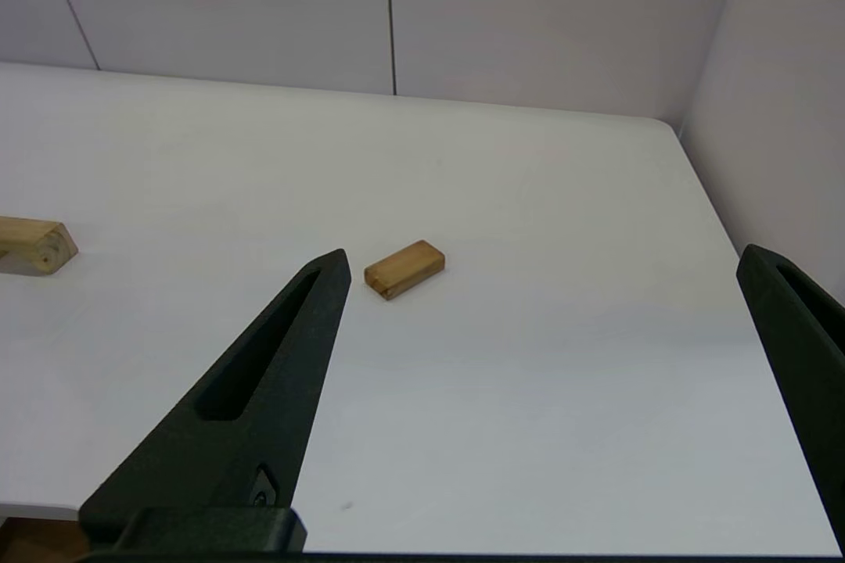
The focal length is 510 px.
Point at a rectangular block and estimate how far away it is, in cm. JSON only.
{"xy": [405, 268], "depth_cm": 39.3}
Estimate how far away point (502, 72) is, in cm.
64.9
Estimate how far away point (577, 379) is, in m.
0.34
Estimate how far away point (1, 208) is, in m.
0.44
